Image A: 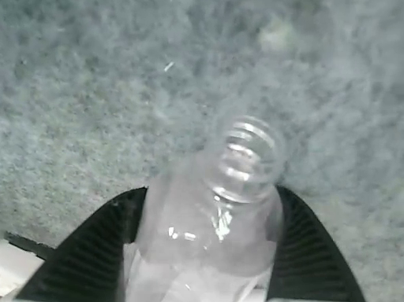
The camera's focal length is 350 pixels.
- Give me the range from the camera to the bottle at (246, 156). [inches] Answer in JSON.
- {"estimate_in": 4.4}
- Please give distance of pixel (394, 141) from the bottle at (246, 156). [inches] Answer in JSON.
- {"estimate_in": 1.7}
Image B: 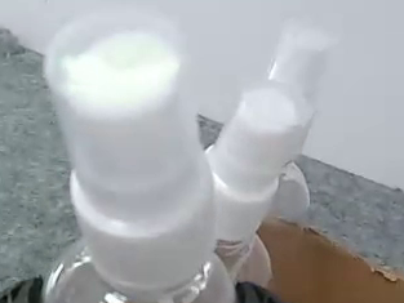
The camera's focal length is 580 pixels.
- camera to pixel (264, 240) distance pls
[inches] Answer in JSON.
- {"estimate_in": 10.8}
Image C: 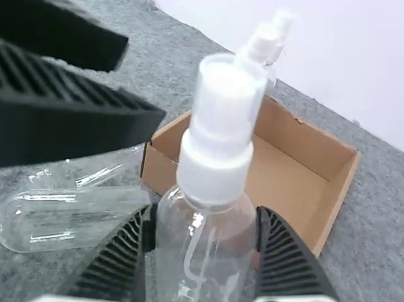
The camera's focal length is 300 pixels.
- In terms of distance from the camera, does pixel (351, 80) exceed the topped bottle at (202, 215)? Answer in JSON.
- {"estimate": true}
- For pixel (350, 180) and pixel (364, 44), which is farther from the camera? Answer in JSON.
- {"estimate": "pixel (364, 44)"}
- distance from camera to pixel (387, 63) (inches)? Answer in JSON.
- {"estimate_in": 15.5}
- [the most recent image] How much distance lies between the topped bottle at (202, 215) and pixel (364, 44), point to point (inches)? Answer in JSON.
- {"estimate_in": 16.0}
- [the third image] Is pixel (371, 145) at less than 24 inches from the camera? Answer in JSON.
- {"estimate": true}
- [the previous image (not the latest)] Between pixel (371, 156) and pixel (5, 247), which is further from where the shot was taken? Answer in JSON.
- {"estimate": "pixel (371, 156)"}
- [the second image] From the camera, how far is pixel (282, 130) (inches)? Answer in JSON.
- {"estimate_in": 5.7}
